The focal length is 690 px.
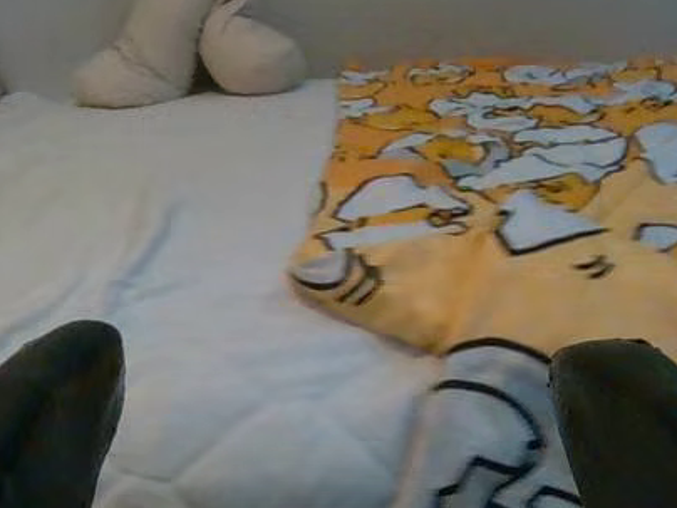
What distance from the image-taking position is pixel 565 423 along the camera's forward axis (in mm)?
101

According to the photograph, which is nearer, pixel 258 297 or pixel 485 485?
pixel 485 485

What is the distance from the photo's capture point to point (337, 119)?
1135mm

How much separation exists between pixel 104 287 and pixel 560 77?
1.027 m

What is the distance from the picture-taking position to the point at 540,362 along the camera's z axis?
412 mm

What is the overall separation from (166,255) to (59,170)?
0.392 metres

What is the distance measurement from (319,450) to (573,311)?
0.585ft

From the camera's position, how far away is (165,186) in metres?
0.859

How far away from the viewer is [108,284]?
2.000 ft

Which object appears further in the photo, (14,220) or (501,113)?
(501,113)

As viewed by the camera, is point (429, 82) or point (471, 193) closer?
point (471, 193)

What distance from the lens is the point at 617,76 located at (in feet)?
4.348

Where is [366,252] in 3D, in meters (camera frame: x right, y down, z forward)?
(0.020, 0.000, 0.534)

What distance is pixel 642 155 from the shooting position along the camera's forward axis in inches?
32.14

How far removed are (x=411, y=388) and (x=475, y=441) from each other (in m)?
0.056

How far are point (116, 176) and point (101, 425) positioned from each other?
2.857 feet

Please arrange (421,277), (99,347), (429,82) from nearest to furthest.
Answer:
(99,347), (421,277), (429,82)

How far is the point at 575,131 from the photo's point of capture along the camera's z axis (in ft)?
3.136

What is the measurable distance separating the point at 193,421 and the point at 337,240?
9.35 inches

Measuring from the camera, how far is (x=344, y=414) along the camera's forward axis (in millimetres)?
443

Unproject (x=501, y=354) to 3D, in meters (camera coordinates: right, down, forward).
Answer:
(0.098, 0.062, 0.420)

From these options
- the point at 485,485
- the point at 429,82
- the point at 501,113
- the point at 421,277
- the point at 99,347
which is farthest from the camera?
the point at 429,82

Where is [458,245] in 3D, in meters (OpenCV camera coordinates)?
(0.089, -0.005, 0.529)
